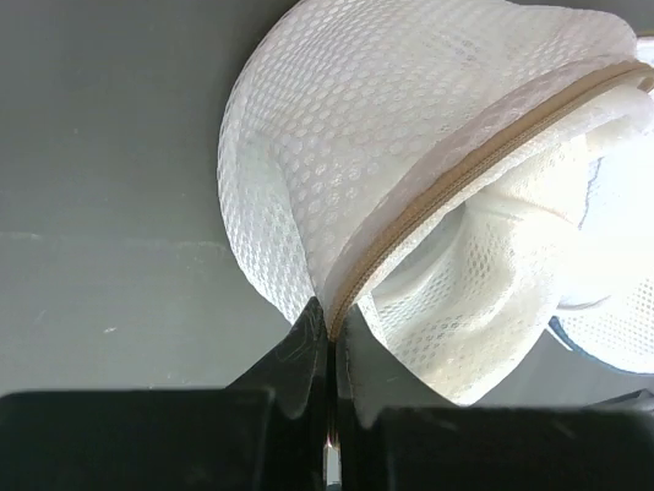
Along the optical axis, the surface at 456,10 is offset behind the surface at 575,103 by 6 centimeters.
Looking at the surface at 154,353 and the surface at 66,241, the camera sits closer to the surface at 66,241.
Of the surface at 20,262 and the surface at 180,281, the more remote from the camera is the surface at 180,281.
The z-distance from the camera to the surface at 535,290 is 19 centimeters.
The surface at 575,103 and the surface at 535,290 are 10 centimeters apart.
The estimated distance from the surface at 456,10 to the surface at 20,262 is 18 centimeters.
